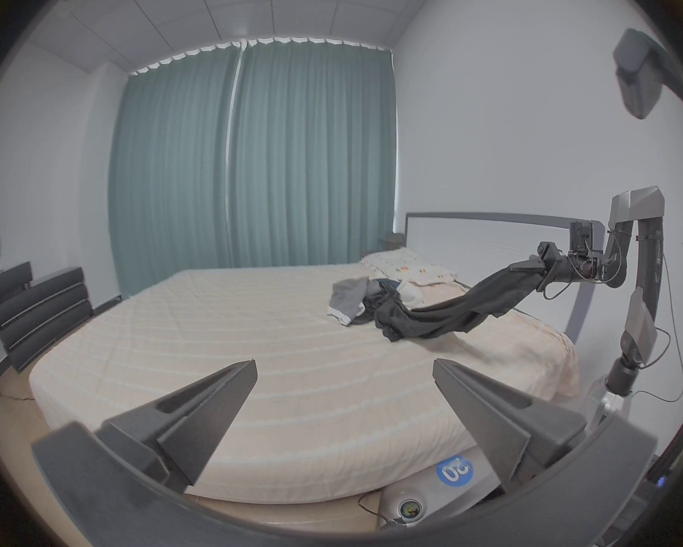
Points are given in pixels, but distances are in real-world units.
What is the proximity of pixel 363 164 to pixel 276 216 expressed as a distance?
1.01 meters

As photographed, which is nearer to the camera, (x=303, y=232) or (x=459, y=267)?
(x=459, y=267)

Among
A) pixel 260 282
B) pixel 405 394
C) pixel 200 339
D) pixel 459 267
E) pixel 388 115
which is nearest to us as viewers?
pixel 405 394

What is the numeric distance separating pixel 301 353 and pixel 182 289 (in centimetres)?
98.6

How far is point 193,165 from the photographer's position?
4.825ft

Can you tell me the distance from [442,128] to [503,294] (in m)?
1.36

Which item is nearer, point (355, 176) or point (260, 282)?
point (260, 282)

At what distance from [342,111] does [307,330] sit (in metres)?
2.06

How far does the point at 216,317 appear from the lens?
2.386ft

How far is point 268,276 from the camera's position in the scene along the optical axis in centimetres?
130.4

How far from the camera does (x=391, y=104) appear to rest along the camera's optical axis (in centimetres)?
163.9

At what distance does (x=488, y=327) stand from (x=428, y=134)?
1455 millimetres

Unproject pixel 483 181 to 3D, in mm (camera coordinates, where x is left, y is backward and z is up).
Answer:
(-776, -851, 498)

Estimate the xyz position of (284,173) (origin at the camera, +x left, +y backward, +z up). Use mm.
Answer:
(550, -1685, 948)

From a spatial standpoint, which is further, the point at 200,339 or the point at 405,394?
the point at 200,339

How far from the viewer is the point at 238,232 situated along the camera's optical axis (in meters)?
1.75

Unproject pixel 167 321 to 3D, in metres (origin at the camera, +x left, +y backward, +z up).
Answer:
(0.734, -0.639, -0.207)

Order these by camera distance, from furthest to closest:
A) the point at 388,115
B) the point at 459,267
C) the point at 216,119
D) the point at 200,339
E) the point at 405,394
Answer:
1. the point at 388,115
2. the point at 216,119
3. the point at 459,267
4. the point at 200,339
5. the point at 405,394

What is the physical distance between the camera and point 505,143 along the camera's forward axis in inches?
25.62

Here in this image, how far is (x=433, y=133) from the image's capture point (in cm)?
119.4

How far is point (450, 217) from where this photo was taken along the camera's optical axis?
44.73 inches

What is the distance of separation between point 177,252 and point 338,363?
2.11 metres

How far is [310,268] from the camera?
1.55m
